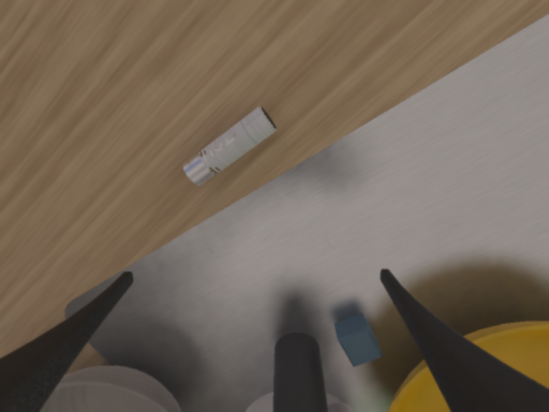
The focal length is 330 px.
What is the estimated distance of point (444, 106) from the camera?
16.6 centimetres

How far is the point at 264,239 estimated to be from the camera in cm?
19.6

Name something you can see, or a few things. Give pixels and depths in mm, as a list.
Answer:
- bowl [507, 348]: 217 mm
- cylinder [298, 374]: 190 mm
- battery [230, 146]: 162 mm
- block [357, 339]: 202 mm

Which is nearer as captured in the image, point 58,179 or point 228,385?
point 58,179

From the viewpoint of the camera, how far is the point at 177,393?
244 millimetres

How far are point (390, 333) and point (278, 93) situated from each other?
0.550 feet

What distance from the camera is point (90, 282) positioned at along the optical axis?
0.689 ft

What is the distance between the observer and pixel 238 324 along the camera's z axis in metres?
0.220

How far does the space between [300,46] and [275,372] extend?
0.603 ft

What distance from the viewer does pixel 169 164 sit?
180mm

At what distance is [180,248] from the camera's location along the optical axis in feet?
0.654

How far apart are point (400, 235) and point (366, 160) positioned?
5.1cm

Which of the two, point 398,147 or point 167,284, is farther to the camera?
point 167,284

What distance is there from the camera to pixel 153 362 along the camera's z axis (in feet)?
0.766

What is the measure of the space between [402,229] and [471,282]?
5.9 centimetres

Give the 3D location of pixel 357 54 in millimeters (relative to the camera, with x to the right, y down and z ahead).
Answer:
(40, -72, 158)

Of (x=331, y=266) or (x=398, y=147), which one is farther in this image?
(x=331, y=266)

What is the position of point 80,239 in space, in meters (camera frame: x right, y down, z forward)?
(-0.116, 0.020, 0.199)
